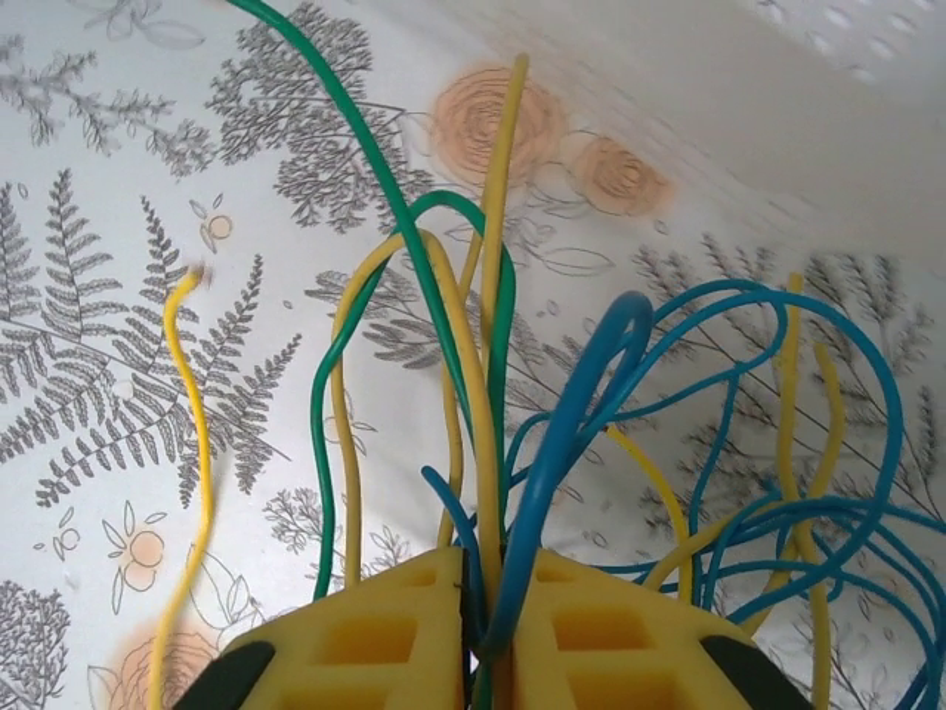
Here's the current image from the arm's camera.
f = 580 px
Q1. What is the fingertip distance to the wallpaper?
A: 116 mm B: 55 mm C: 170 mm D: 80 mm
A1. C

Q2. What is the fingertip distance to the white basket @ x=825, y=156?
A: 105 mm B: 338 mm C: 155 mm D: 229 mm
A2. C

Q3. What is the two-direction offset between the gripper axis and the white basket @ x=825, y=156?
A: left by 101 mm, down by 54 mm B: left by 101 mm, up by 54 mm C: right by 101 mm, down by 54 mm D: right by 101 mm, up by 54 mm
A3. D

